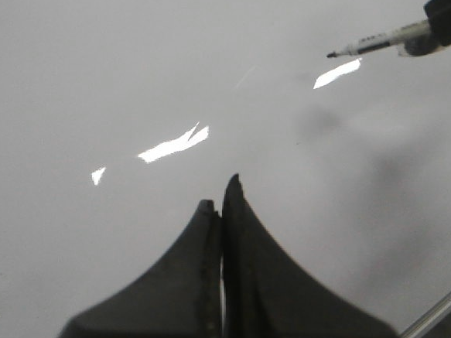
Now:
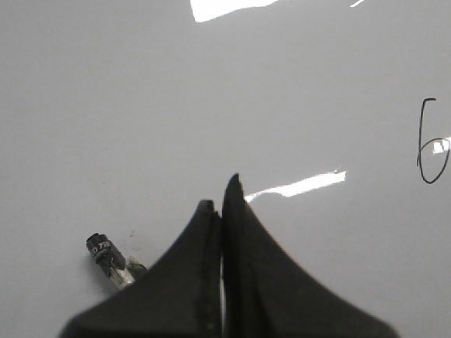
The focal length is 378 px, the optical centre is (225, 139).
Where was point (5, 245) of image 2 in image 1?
out of view
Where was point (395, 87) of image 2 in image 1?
[235, 48]
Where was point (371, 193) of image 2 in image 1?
[221, 164]
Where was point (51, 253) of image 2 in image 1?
out of view
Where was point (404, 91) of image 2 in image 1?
[244, 52]
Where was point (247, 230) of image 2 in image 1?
on the gripper
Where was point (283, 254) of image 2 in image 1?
on the gripper
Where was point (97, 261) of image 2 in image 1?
out of view
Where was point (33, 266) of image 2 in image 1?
out of view
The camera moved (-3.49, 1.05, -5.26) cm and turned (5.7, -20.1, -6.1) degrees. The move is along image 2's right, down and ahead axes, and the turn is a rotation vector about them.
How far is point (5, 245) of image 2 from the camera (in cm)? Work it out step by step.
Match in image 1: out of view, so can't triangulate
Estimated depth: about 38.4 cm
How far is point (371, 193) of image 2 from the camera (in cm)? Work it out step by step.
Match in image 1: (221, 164)
Lens distortion: small
Corrected for the turn = (221, 164) rotated by (-5.7, 20.1, 6.1) degrees = (354, 212)
Disparity in y = 212 - 193 = 19 px
Pixels from centre = 212 - 139 = 73 px
Depth = (focal length * move down - pixels from centre * move ahead) / disparity = (378 * 1.05 - 73 * (-5.26)) / 19 = (396.9 - (-383.98)) / 19 = 780.88 / 19 = 41.1 cm
